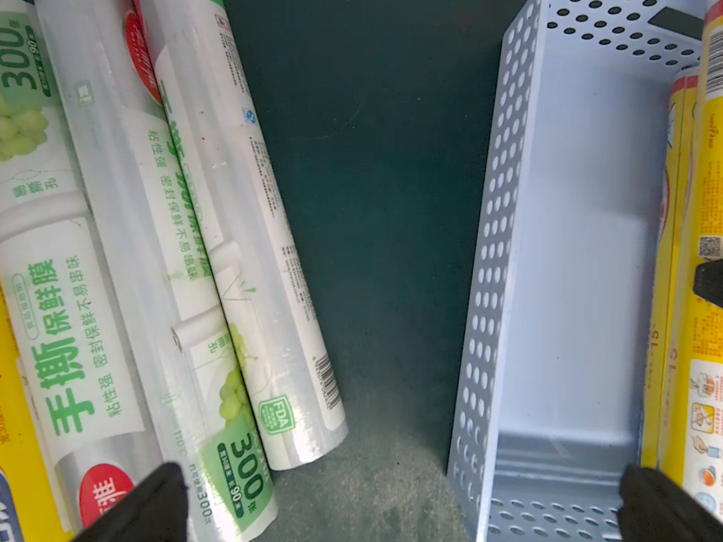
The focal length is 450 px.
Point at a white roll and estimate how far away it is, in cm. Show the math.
Location: (290, 378)
Opposite edges: (191, 197), (273, 173)
Size in the image = √((273 - 191)² + (197 - 173)²) = 85 px
Real size ≈ 4.5 cm
Depth = focal length · real size / size in the image = 450 · 4.5 / 85 = 23.8 cm
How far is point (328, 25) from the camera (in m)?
0.31
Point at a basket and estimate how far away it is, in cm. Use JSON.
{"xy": [547, 423], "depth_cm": 32.2}
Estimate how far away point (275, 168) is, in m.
0.29
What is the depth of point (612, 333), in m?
0.34
